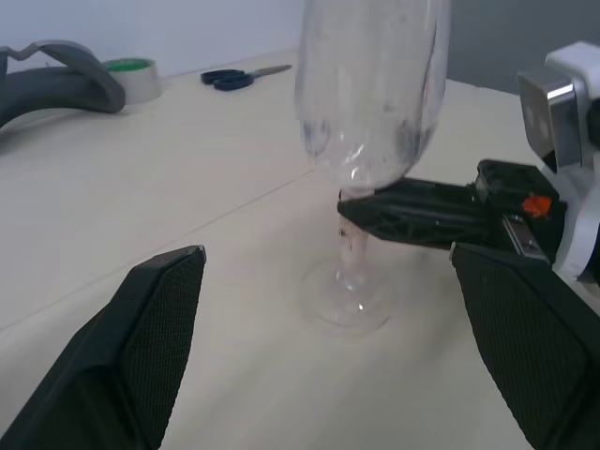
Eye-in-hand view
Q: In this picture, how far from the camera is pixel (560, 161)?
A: 0.142 meters
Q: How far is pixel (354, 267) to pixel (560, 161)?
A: 0.133 meters
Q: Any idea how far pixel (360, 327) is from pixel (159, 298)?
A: 0.171 meters
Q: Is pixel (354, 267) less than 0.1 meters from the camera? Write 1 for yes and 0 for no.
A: 0
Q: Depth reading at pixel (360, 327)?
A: 0.223 meters
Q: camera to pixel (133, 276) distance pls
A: 0.075 meters
